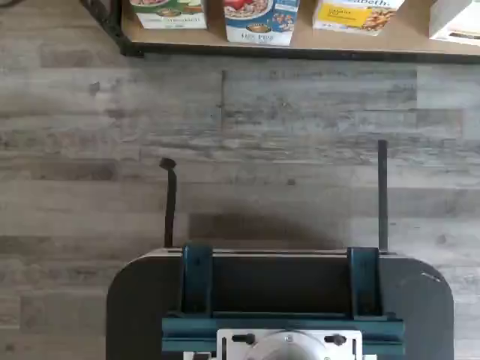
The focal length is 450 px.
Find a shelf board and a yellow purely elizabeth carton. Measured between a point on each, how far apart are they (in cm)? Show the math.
Shelf board: pixel (406, 35), depth ≈ 91.3 cm
Yellow purely elizabeth carton: pixel (358, 16), depth ≈ 82.6 cm
Gap across the image ≈ 11.6 cm
Depth gap = 91.3 - 82.6 = 8.7 cm
Straight-line distance = √(gap across the image² + depth gap²) = √(11.6² + 8.7²) = 14.5 cm
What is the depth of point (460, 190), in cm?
97.8
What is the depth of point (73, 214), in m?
0.995
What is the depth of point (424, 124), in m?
0.981
